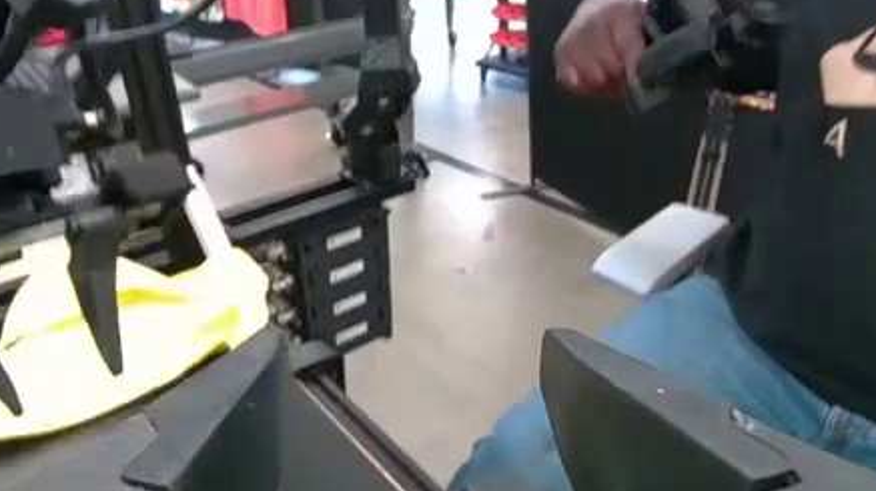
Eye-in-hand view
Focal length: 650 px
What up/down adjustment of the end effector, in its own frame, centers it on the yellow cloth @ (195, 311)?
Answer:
0.156 metres down
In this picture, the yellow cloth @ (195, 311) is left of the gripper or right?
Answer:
Left
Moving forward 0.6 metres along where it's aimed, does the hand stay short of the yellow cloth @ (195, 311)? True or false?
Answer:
False
